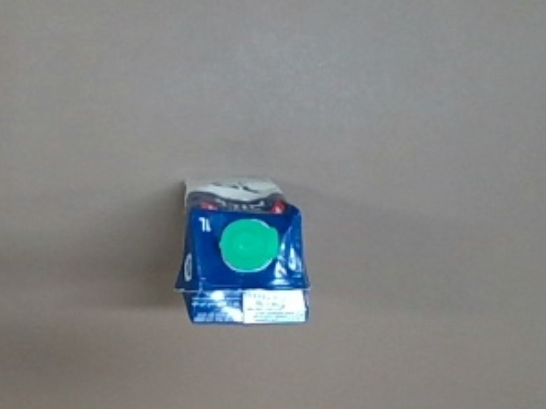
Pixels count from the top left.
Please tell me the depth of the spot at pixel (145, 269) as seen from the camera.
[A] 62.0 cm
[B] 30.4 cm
A
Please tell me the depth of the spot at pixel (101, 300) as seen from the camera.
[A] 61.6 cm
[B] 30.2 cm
A
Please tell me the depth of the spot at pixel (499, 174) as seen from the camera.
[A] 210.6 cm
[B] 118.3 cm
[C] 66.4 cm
C
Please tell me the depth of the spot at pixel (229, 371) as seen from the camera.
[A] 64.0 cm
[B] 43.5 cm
A
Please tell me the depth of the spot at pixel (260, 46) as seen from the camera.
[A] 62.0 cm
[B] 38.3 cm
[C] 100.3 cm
A
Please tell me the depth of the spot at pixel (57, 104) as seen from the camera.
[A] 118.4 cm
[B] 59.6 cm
B
